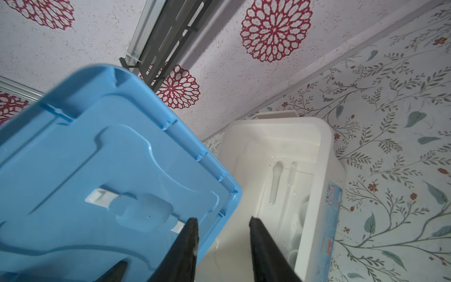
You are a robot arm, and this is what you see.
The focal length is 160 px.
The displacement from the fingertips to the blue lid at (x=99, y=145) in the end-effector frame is 12.0 cm left, 1.2 cm up and 7.4 cm forward.
